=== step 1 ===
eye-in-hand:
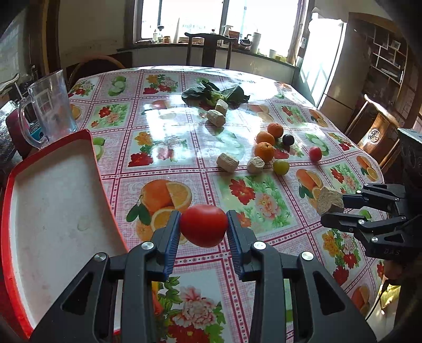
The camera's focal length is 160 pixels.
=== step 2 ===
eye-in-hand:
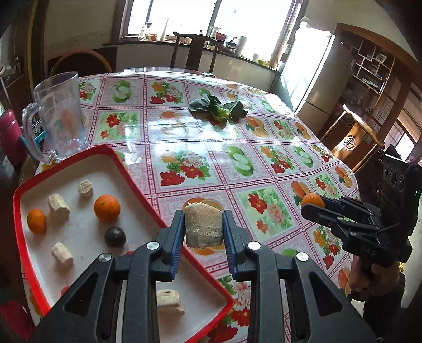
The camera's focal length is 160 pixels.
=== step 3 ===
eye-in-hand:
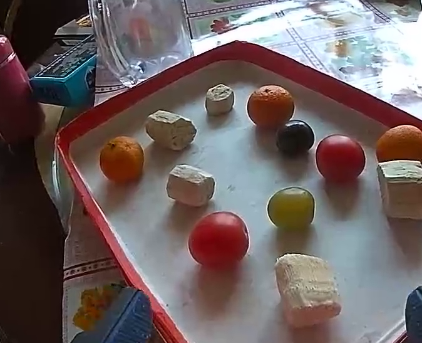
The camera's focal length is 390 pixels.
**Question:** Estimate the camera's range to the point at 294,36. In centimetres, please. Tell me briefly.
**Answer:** 43.2 cm, roughly.

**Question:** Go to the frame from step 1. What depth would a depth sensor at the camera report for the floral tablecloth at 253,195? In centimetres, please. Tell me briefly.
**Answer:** Roughly 21.6 cm from the viewpoint.

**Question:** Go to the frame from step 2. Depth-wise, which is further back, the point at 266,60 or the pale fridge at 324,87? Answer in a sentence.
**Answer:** The point at 266,60 lies farther out.

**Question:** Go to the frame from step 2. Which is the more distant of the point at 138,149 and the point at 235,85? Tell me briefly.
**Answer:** The point at 235,85, by depth.

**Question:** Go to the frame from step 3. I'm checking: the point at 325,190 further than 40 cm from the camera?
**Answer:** No.

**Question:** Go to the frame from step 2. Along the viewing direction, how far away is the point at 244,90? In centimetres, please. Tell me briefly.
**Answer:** Around 57.1 cm.

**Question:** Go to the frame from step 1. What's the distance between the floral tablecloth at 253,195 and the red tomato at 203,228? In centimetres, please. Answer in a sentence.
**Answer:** That's roughly 13.5 cm.

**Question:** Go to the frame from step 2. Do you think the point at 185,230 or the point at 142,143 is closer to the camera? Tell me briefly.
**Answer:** Should be the point at 185,230.

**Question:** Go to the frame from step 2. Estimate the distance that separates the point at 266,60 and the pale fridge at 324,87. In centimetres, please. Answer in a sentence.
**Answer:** I'd say 76.5 cm.

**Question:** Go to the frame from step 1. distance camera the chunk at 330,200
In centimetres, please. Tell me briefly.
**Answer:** 13.1 cm.

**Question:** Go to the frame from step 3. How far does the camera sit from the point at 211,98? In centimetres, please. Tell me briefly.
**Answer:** Looks like 32.7 cm.

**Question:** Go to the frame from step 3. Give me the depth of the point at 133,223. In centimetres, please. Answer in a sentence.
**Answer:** It's 26.6 cm away.

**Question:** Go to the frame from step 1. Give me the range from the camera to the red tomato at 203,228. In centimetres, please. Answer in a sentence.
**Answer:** Its depth is about 10.2 cm.

